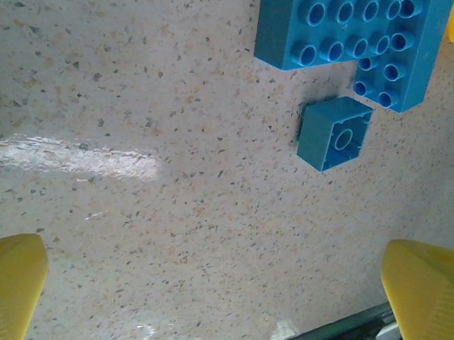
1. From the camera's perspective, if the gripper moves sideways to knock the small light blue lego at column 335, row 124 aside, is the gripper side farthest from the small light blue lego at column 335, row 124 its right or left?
Left.
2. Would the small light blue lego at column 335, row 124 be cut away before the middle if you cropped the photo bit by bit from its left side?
No.
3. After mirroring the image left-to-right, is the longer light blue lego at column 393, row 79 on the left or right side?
Left.
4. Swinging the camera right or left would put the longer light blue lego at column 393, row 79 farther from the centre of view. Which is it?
Left.
